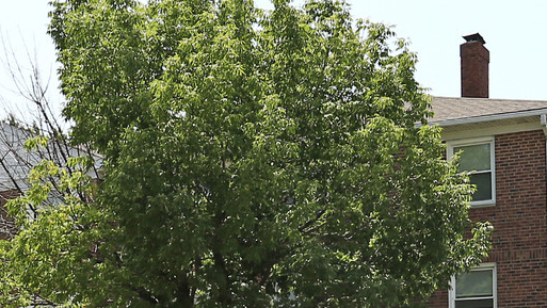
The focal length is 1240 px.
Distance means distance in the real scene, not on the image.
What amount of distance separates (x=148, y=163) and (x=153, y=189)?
424mm

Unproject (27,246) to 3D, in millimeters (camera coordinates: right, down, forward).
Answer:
(-4277, 1605, 21280)

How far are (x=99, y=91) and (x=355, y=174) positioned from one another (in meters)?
4.66

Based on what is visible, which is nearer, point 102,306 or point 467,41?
point 102,306

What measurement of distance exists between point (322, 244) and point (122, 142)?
4.15 m

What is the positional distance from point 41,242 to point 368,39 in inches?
292

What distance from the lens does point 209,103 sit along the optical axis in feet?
65.8

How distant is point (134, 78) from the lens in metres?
21.2

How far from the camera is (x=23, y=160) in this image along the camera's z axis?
2599 cm

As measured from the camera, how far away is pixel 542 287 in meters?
27.5

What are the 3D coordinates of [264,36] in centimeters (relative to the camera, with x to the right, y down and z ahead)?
(-16, -214, 2287)

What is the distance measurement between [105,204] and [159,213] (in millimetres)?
1107

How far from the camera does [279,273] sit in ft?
70.6

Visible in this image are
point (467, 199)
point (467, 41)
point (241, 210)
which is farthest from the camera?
point (467, 41)

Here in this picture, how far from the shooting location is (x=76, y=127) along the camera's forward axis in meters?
21.7

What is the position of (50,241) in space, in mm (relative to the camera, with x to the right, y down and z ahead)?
(-3836, 1500, 21124)

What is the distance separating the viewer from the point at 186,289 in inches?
875

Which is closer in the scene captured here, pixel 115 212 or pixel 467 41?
pixel 115 212

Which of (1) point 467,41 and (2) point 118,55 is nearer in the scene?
(2) point 118,55

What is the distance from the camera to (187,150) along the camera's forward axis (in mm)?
20243

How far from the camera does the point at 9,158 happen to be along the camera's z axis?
31.3 metres

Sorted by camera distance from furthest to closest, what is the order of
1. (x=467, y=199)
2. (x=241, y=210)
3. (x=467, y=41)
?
(x=467, y=41) → (x=467, y=199) → (x=241, y=210)

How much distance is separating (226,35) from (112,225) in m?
3.81
